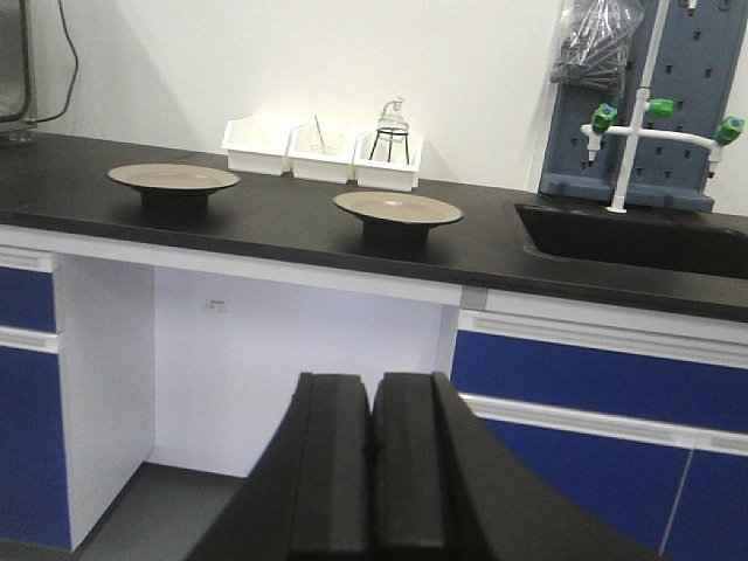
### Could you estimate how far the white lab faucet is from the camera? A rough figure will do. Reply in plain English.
The depth is 1169 mm.

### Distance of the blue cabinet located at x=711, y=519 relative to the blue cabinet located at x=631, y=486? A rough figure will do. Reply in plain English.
Somewhere around 142 mm.

